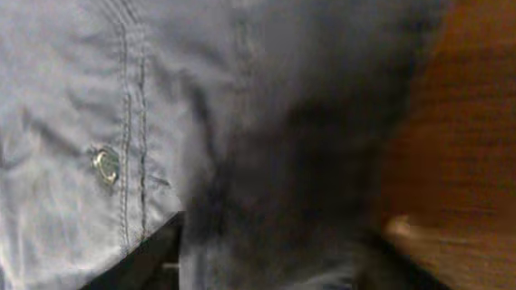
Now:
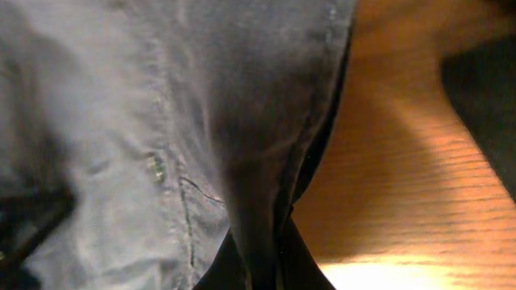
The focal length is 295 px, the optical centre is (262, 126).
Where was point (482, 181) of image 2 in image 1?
out of view
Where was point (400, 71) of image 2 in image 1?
[505, 89]
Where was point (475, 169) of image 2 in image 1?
out of view
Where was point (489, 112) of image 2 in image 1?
out of view
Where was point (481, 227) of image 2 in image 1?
out of view
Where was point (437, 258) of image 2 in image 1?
out of view
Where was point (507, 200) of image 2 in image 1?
out of view
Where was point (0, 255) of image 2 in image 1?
out of view
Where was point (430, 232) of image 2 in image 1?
out of view
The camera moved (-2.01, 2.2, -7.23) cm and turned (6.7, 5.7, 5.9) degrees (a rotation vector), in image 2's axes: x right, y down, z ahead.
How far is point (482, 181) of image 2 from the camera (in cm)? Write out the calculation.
Same point in image 1: out of view, so can't triangulate
Depth by eye ≈ 13.7 cm
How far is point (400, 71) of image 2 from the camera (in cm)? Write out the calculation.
Same point in image 1: (505, 89)
Lens distortion: small
With the camera's turn undone = (505, 89) rotated by (-6.7, -5.7, -5.9) degrees = (454, 104)
Shift in x = 454 - 400 = 54 px
Pixels from centre = 454 - 262 = 192 px
Depth = (focal length * move right - pixels from centre * move ahead) / shift = (295 * (-2.01) - 192 * (-7.23)) / 54 = (-592.95 - (-1388.16)) / 54 = 795.21 / 54 = 14.7 cm
